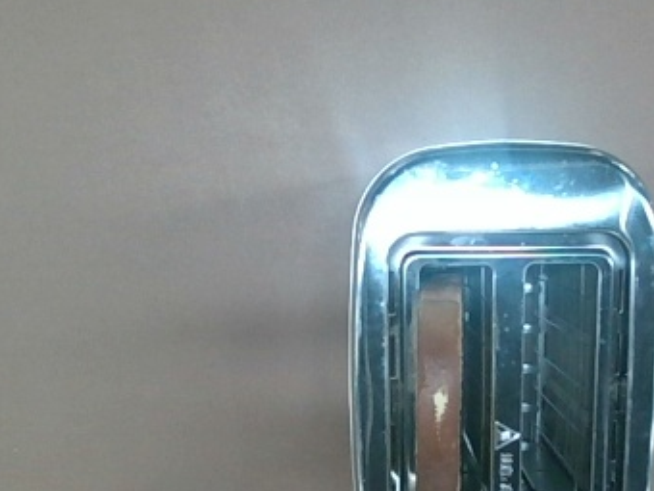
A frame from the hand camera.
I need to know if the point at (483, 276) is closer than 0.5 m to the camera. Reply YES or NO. YES
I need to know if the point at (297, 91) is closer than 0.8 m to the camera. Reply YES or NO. YES
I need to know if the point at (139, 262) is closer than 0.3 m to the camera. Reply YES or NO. NO
